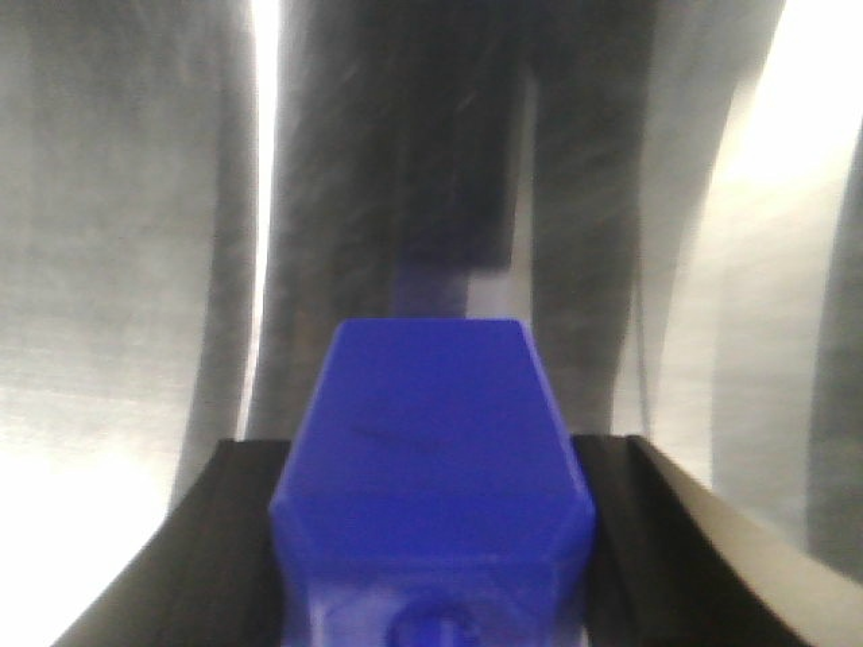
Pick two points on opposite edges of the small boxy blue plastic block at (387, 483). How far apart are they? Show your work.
True size ~ 4.2 cm
Endpoints: (279, 483), (584, 483)
Apparent size = 584 - 279 = 305 px
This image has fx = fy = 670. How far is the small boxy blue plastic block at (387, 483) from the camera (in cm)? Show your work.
Depth = focal length * true size / apparent size = 670 * 4.2 / 305 = 9.2 cm
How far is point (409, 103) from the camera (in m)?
0.189
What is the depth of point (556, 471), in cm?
9.5
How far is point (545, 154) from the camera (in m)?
0.194
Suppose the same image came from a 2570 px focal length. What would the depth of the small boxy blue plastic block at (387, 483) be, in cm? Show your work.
Depth = focal length * true size / apparent size = 2570 * 4.2 / 305 = 35.4 cm
